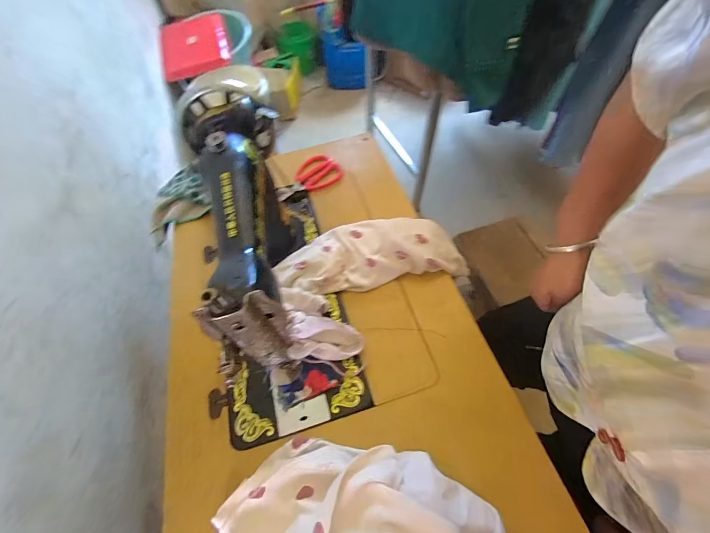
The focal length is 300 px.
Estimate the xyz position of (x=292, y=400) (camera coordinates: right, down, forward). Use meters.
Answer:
(-0.078, 0.166, 0.375)

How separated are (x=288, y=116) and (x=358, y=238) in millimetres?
1752

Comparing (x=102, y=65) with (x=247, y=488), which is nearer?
(x=247, y=488)

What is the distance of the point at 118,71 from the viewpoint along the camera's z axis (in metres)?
0.922

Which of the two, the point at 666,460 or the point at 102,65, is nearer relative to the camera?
the point at 666,460

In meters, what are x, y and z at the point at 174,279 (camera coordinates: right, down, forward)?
(-0.300, 0.022, 0.505)

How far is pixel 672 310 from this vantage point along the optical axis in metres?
0.156

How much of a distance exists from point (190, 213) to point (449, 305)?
476 millimetres

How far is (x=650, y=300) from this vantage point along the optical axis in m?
0.167

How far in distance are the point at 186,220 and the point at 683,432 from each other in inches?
25.01

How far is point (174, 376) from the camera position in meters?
0.412

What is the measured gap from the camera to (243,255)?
11.69 inches

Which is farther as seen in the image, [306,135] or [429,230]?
[306,135]

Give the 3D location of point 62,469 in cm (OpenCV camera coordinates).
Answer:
(-37.2, 25.8, 38.5)

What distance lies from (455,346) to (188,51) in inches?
61.80

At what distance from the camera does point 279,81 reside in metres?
1.804

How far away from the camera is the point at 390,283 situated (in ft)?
1.502

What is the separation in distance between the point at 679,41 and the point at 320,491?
0.476 m

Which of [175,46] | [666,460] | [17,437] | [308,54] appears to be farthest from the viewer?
[308,54]

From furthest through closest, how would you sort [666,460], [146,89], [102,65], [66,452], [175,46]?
[175,46], [146,89], [102,65], [66,452], [666,460]

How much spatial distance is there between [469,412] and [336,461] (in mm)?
178

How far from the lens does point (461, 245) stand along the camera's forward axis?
0.826 metres

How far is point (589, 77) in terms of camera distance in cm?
84.6
